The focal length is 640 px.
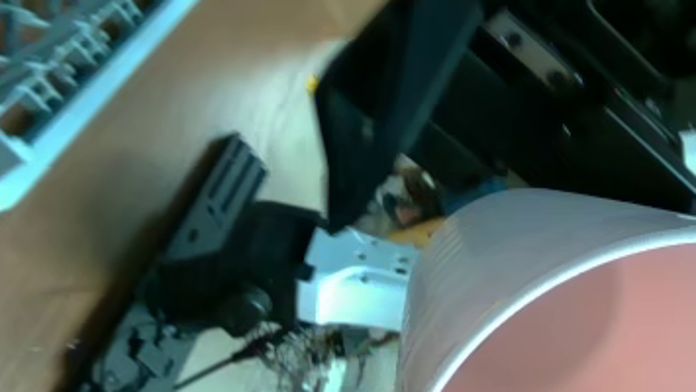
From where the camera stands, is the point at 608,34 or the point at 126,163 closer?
the point at 608,34

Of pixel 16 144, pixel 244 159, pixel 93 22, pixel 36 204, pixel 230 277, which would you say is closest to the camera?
pixel 16 144

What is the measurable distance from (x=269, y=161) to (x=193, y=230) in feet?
0.599

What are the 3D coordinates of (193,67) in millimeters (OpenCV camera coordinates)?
(-158, -131, 667)

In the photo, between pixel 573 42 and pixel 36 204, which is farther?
pixel 36 204

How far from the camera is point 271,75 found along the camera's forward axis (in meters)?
0.786

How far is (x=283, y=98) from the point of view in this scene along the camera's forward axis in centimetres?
79.5

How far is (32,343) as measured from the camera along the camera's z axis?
45.5 cm

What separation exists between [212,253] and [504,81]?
1.032 feet

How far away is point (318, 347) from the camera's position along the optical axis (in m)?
2.086

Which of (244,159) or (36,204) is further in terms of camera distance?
(244,159)

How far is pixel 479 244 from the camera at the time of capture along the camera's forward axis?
0.112 metres

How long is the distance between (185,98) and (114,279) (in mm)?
206

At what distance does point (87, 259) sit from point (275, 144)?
29.6 centimetres

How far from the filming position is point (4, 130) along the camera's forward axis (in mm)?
473

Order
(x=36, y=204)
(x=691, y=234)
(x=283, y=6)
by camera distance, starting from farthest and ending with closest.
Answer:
(x=283, y=6) > (x=36, y=204) > (x=691, y=234)

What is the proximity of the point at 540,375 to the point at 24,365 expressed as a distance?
0.408 metres

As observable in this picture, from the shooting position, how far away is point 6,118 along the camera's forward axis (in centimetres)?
47.6

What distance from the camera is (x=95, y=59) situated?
54.5cm

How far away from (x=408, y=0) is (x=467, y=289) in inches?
4.23

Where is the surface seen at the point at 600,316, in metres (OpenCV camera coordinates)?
(0.058, 0.028, 0.143)

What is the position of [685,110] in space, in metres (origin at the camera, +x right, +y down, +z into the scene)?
(0.136, -0.034, 0.249)

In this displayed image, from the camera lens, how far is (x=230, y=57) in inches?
28.56
